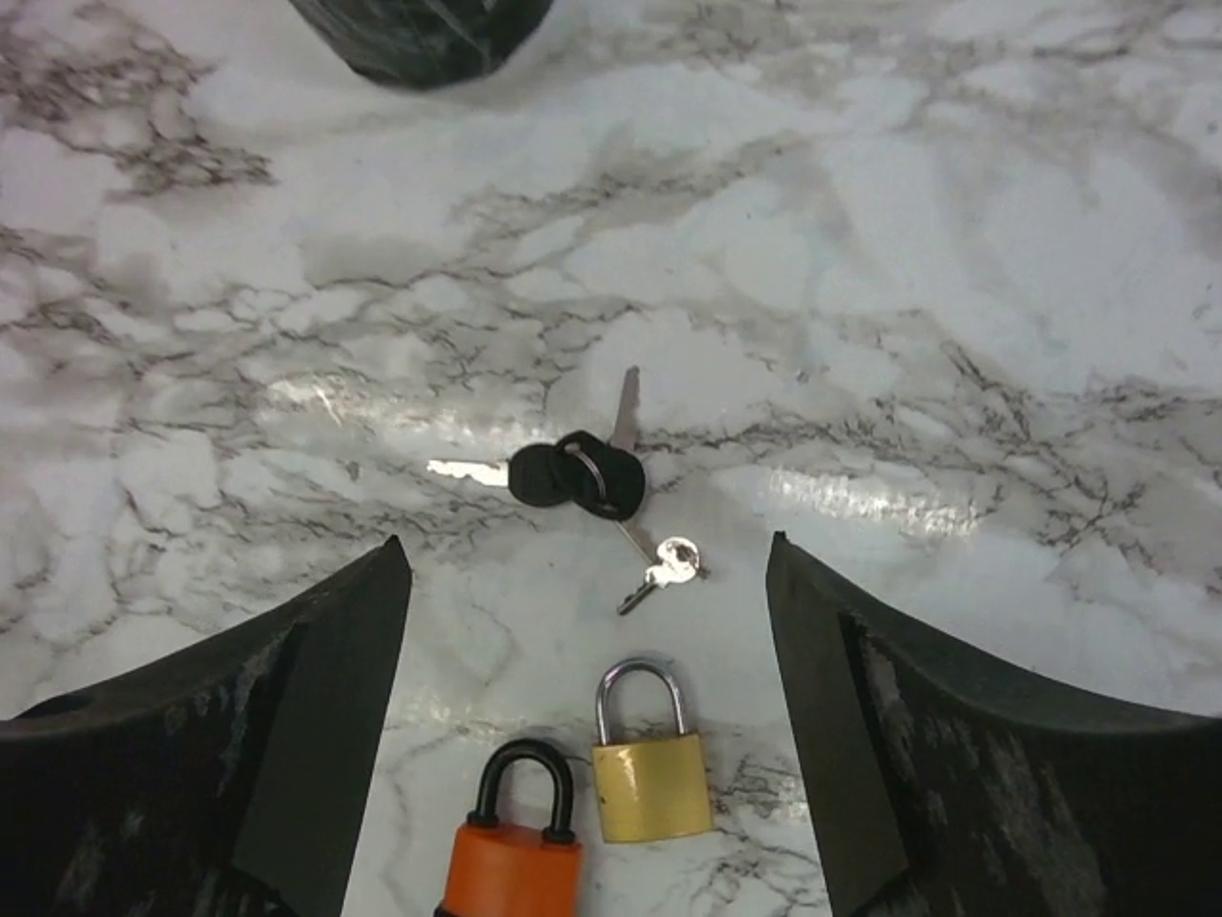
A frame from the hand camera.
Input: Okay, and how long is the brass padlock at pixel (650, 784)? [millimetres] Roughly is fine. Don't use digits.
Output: fifty-seven millimetres
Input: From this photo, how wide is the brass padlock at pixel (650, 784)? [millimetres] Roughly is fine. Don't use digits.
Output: thirty-six millimetres
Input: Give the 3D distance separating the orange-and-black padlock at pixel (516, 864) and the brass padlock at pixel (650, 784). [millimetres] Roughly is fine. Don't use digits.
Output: forty-nine millimetres
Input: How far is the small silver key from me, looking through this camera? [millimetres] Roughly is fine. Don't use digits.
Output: two hundred fifty-eight millimetres
